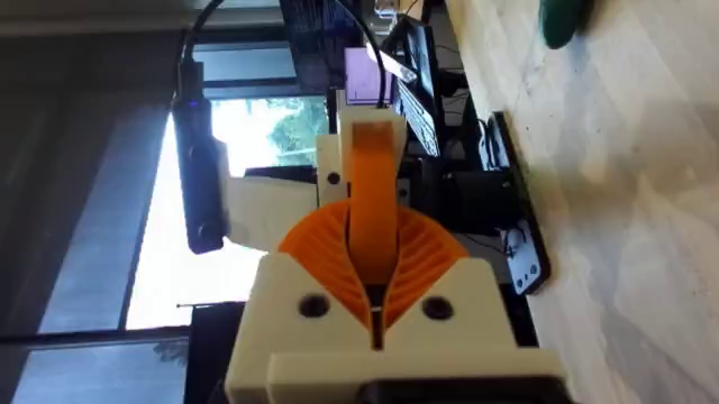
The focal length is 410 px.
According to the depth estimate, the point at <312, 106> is 3193 mm from the camera.
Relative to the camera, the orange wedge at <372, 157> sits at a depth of 158 mm.
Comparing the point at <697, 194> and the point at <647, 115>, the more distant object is the point at <647, 115>.
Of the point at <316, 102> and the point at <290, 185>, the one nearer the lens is the point at <290, 185>.
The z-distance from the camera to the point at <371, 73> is 1816 mm.
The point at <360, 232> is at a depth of 142 mm.
